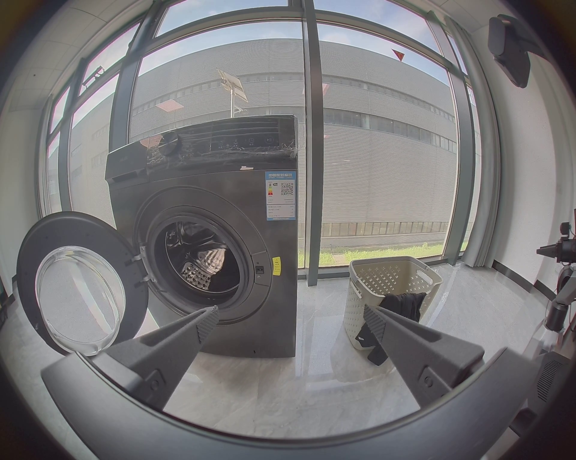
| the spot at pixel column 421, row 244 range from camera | 1162 mm |
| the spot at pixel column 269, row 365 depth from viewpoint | 518 mm |
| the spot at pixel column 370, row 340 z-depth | 460 mm |
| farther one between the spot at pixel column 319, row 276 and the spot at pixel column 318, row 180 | the spot at pixel column 319, row 276 |
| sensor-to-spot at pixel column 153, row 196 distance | 329 mm |
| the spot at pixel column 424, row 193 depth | 1014 mm |
